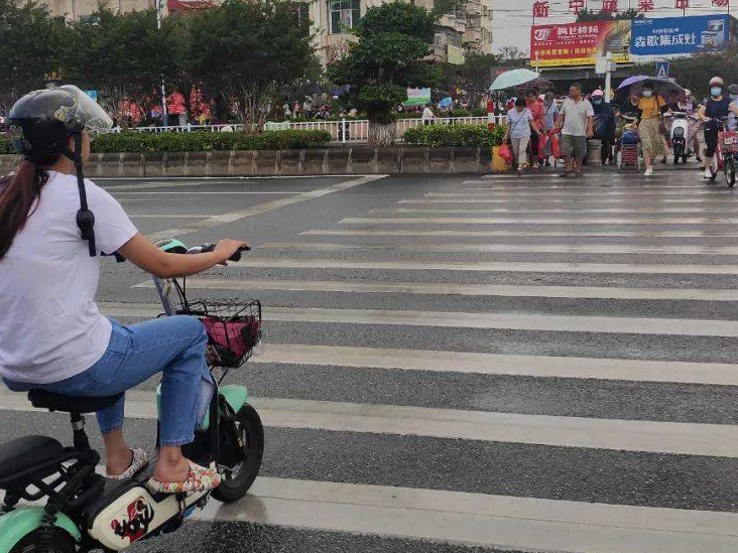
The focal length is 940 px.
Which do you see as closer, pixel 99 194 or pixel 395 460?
pixel 99 194

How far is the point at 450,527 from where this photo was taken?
3.82 meters

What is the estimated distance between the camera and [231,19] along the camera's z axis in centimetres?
2649

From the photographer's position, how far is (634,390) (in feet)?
18.1

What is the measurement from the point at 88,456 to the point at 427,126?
66.0ft

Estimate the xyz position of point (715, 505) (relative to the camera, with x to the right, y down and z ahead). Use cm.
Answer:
(145, 96, 398)

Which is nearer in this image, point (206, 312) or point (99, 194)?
point (99, 194)

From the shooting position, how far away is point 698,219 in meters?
12.2

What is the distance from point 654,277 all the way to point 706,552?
5357 millimetres

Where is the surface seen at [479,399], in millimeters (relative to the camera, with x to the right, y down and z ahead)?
(630, 704, 5389)

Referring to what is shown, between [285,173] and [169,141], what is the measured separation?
3978 millimetres

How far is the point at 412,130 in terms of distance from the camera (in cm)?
2273

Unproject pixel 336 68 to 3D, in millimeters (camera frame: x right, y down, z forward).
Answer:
(-863, -5426, 24639)

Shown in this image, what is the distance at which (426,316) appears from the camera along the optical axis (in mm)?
7376

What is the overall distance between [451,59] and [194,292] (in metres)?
64.4

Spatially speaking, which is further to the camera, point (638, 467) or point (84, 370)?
point (638, 467)

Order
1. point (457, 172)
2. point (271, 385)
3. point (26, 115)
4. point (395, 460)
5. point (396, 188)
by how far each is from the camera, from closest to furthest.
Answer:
point (26, 115) → point (395, 460) → point (271, 385) → point (396, 188) → point (457, 172)

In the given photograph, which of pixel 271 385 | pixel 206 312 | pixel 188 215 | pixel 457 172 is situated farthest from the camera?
pixel 457 172

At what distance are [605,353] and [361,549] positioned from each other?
315cm

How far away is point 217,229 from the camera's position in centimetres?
1246

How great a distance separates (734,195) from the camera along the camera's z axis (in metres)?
14.6

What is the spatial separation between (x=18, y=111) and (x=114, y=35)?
26073 millimetres

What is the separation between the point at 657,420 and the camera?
5.00 m
